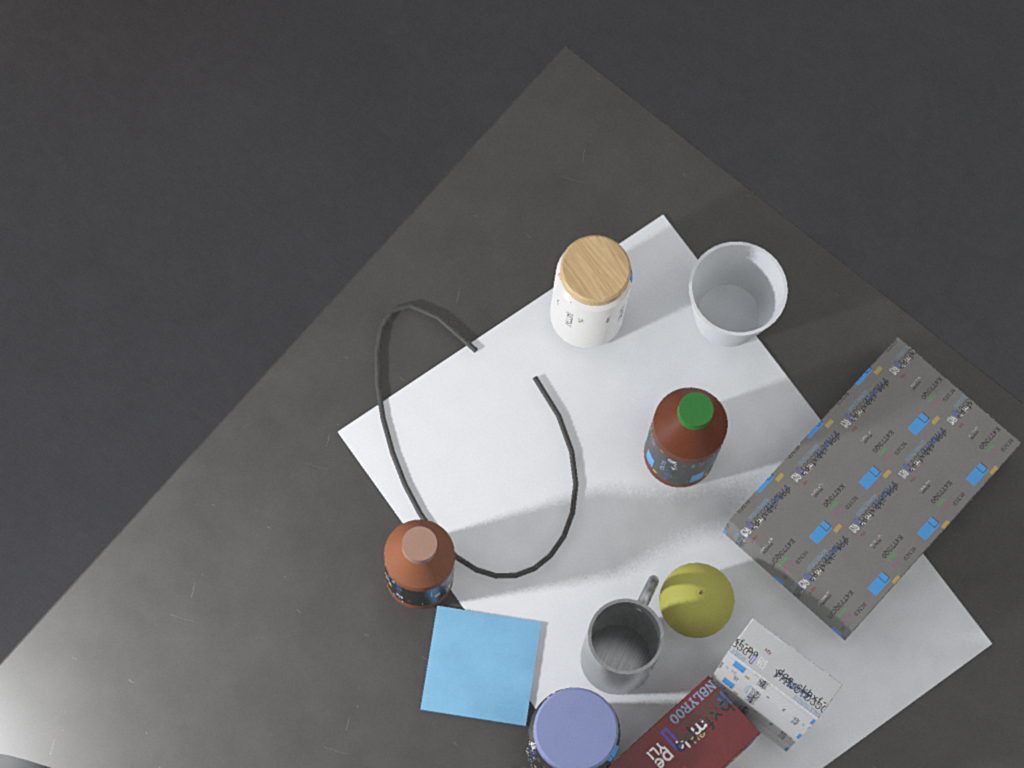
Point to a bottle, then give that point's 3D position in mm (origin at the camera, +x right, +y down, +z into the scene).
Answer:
(419, 563), at (-79, 154, 2147)

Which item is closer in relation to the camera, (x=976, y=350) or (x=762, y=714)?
(x=762, y=714)

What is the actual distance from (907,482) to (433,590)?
0.439m

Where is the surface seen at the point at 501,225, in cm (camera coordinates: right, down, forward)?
(-1.0, -15.0, 236.6)

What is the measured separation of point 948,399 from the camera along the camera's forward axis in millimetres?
2279

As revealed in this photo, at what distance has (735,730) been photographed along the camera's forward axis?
7.091 feet

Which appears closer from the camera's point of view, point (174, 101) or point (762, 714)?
point (762, 714)

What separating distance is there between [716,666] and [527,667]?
0.558 ft

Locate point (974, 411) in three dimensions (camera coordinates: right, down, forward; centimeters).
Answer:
(42.0, 2.5, 227.7)

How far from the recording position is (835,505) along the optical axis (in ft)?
7.373

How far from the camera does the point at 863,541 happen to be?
2.239 meters

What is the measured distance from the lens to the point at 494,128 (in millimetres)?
2393

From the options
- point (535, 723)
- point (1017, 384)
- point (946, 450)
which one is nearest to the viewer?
point (535, 723)

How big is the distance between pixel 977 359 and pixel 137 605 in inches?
57.79

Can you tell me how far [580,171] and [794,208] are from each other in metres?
1.058

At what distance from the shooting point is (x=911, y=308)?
335.8 centimetres

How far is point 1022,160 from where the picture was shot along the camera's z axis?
342.3 centimetres

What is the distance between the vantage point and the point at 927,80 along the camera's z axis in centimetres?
345.2

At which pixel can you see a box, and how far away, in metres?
(774, 685), 2.060 metres
